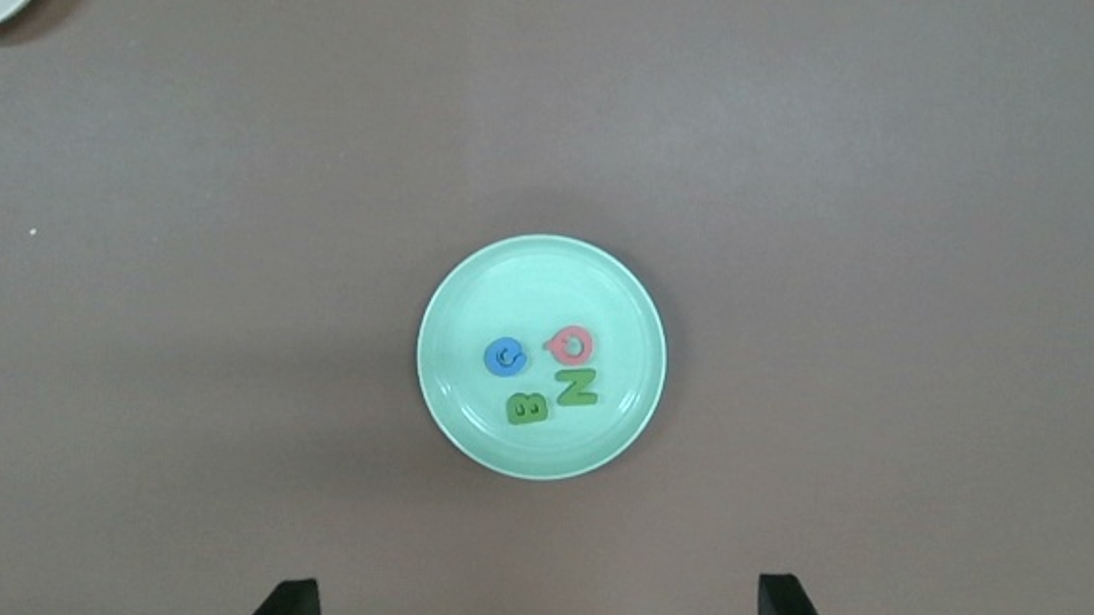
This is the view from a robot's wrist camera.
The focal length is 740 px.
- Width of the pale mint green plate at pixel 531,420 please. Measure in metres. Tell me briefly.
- The pale mint green plate at pixel 531,420 measures 0.198 m across.
